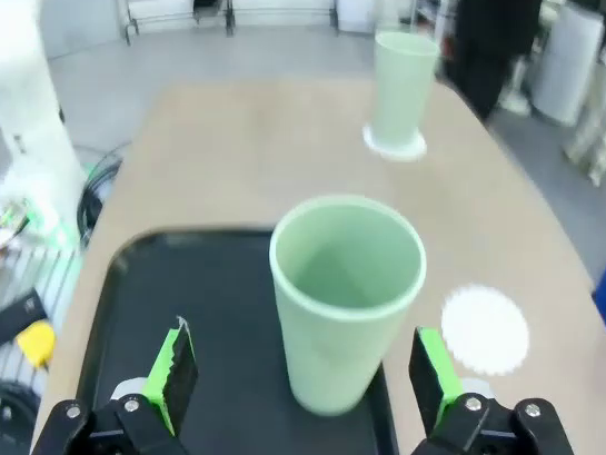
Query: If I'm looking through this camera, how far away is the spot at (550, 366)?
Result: 0.328 m
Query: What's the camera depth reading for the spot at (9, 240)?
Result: 0.560 m
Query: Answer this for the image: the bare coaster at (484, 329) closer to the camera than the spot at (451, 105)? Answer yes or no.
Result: Yes
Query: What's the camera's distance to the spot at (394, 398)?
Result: 0.314 m
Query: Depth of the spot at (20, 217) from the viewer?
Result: 0.580 m
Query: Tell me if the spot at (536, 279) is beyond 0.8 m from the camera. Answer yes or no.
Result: No
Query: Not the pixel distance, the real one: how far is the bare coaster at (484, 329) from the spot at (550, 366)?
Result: 0.082 m
